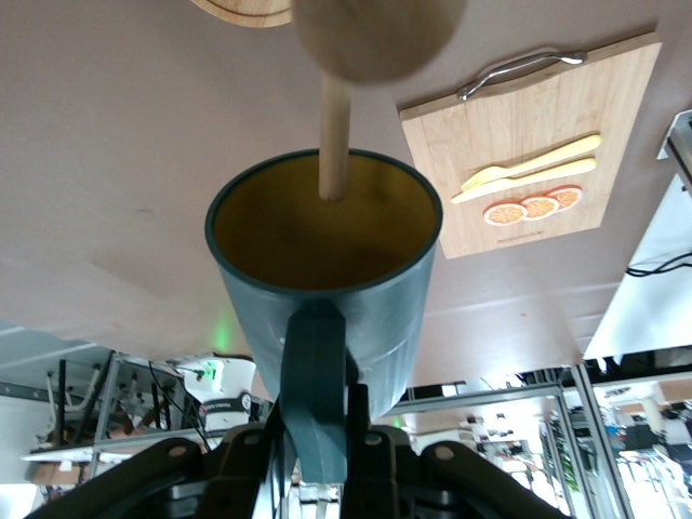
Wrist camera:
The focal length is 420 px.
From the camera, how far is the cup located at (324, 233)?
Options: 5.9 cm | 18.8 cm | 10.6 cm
18.8 cm
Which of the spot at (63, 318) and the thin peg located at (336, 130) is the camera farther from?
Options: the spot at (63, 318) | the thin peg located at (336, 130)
the spot at (63, 318)
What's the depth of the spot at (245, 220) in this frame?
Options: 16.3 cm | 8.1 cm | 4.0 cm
16.3 cm
